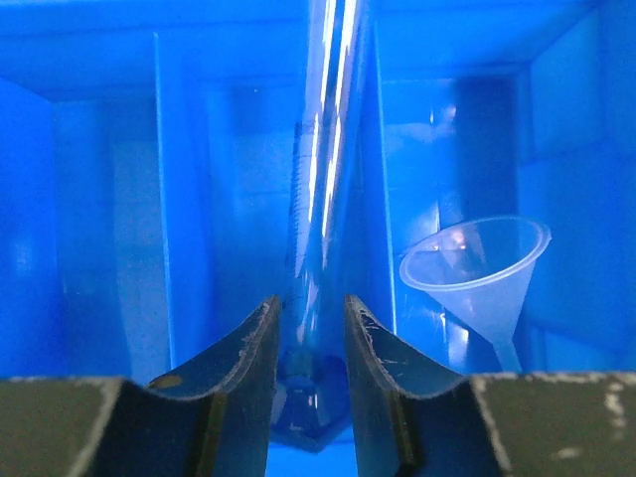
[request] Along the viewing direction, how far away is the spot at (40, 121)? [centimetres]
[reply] 18.1
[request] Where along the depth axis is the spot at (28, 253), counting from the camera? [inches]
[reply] 7.0
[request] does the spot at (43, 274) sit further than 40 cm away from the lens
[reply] Nope
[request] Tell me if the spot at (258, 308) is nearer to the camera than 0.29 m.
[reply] Yep
